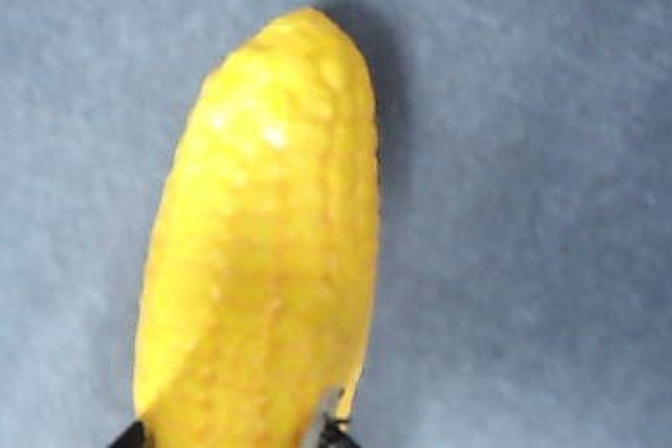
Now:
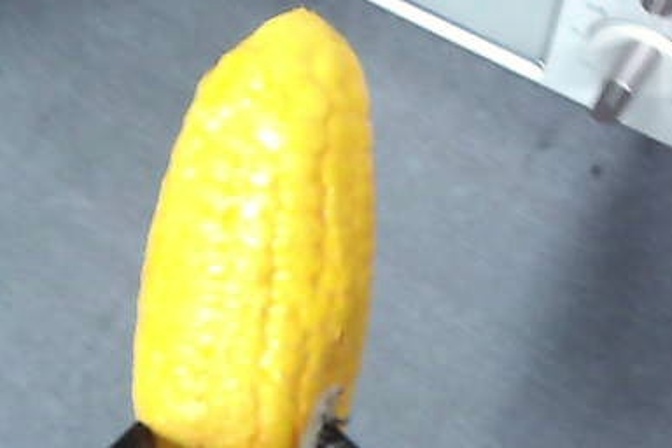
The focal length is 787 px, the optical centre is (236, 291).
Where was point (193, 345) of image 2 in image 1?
moved
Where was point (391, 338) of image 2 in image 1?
hidden
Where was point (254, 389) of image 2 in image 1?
moved
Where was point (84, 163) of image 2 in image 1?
out of view
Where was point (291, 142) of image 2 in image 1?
moved
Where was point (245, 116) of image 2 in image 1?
moved
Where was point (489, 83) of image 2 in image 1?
out of view
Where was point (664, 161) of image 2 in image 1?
out of view
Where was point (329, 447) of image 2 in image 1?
on the gripper
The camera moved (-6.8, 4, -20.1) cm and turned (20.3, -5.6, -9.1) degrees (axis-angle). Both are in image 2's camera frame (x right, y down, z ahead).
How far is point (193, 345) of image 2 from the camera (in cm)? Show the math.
Same point in image 1: it moved, so can't triangulate
Depth ≈ 11.6 cm
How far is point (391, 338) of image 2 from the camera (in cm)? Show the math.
Same point in image 1: hidden, so can't triangulate
Depth ≈ 34.5 cm
